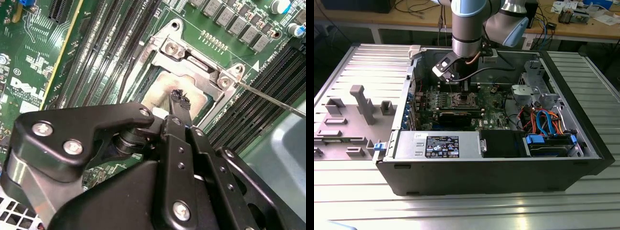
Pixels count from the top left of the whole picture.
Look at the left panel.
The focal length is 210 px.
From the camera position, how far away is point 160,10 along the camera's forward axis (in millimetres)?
136

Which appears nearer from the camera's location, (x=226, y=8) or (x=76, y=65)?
(x=226, y=8)

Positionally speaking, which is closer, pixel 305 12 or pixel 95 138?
pixel 95 138

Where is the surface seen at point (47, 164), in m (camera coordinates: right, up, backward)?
(-0.033, -0.015, -0.066)

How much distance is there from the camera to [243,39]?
137 mm

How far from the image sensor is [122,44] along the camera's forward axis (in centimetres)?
14.6

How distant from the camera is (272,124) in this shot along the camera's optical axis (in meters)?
0.176

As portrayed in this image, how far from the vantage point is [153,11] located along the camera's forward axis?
5.35 inches

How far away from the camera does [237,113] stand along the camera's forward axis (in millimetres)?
168

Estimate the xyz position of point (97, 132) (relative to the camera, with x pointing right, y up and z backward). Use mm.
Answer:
(-23, -7, -87)

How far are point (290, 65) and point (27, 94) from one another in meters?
0.200

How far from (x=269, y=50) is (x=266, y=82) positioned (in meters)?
0.023

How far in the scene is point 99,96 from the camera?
166mm

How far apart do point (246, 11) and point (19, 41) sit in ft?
0.504

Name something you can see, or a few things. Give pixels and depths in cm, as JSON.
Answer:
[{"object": "cpu cover", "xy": [195, 71], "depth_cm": 14.9}]

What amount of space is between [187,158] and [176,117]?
0.152ft

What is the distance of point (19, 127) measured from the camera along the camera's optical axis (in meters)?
0.067

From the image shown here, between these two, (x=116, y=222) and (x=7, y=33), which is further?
(x=7, y=33)
